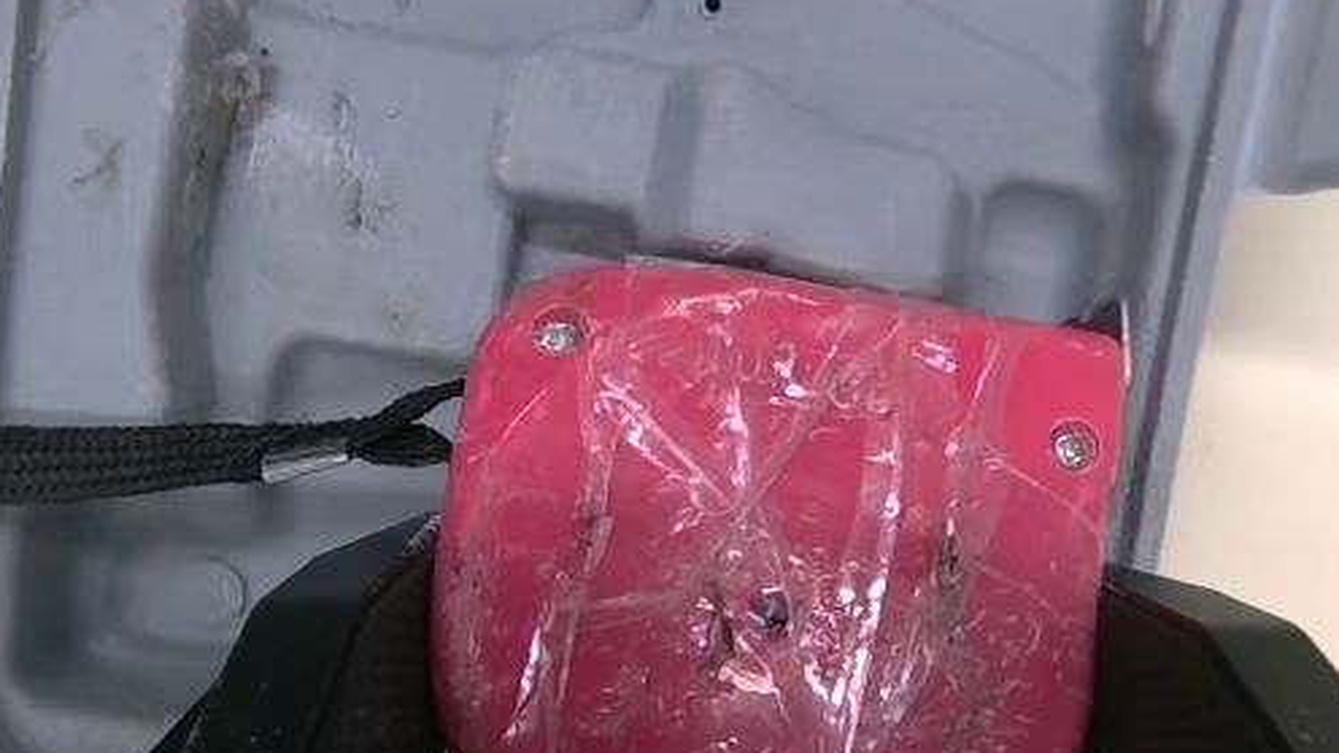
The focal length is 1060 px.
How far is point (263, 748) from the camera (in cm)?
6.3
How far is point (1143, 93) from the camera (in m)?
0.107
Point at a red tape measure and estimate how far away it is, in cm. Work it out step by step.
Location: (765, 676)
Edges: (432, 572), (1092, 666)
Apparent span = √((1092 - 432)² + (666 - 572)²) = 667 px
True span ≈ 5.5 cm
Depth = focal length × true span / apparent span = 1060 × 5.5 / 667 = 8.7 cm
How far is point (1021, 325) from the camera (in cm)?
9.4
